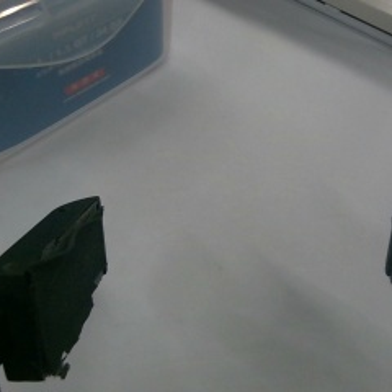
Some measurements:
(1) how far away is the container seen at 23,80 from the camera in this shot
Solution: 13.3 centimeters
(2) Is the surface at 263,110 at a shallower depth than the surface at 10,147? Return a boolean.
Solution: False
(3) What's the distance to the surface at 121,154 from the camera position?
Solution: 15.8 centimeters
(4) What's the depth to the surface at 105,48?
Solution: 15.0 centimeters
